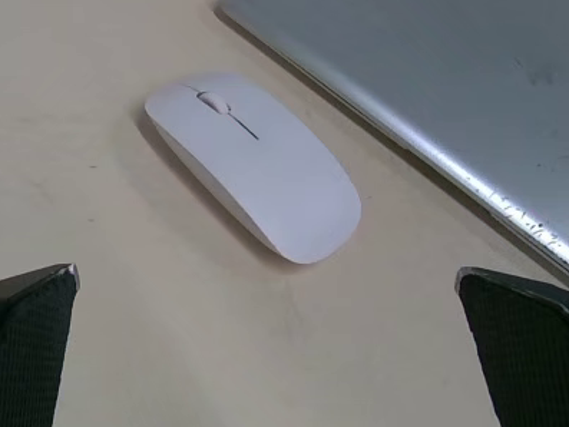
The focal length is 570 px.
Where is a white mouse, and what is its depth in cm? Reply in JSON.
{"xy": [244, 144], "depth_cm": 24.9}
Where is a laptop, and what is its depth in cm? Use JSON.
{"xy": [492, 65], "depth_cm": 31.6}
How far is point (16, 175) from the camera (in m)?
0.23
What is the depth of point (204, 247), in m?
0.22
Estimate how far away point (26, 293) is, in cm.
8.1
